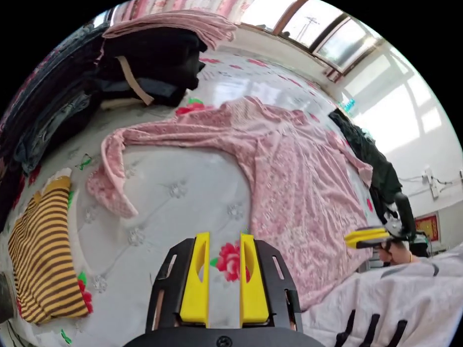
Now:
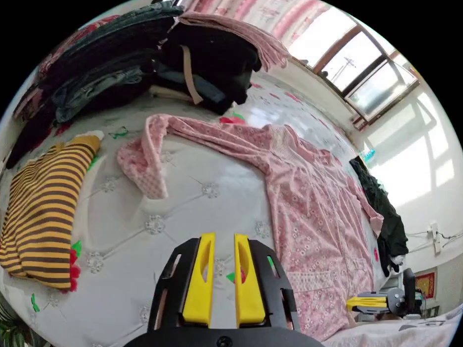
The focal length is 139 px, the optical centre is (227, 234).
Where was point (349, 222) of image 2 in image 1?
[332, 179]
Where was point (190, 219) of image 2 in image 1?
[166, 223]
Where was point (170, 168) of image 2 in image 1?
[137, 181]
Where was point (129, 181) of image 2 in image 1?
[104, 208]
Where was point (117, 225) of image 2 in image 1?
[107, 247]
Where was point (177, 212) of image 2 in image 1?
[153, 220]
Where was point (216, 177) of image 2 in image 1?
[180, 174]
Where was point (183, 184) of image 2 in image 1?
[151, 191]
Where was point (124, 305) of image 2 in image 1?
[133, 312]
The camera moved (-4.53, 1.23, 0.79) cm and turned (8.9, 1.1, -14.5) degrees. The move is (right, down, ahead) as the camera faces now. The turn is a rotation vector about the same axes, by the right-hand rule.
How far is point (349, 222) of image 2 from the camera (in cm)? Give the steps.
In image 1: (332, 179)
Lens distortion: too large to triangulate
Estimated depth ≈ 36.3 cm
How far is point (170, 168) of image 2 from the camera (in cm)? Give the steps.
In image 1: (137, 181)
Lens distortion: too large to triangulate
Estimated depth ≈ 22.3 cm
